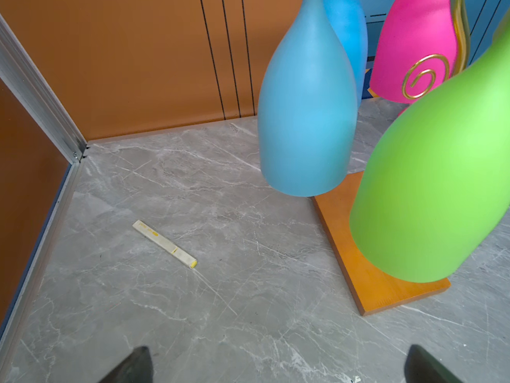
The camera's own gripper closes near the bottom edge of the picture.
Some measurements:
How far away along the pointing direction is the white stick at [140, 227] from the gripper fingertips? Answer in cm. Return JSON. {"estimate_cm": 30.3}
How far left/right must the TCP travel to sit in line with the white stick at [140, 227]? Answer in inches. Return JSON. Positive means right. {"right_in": -8.6}
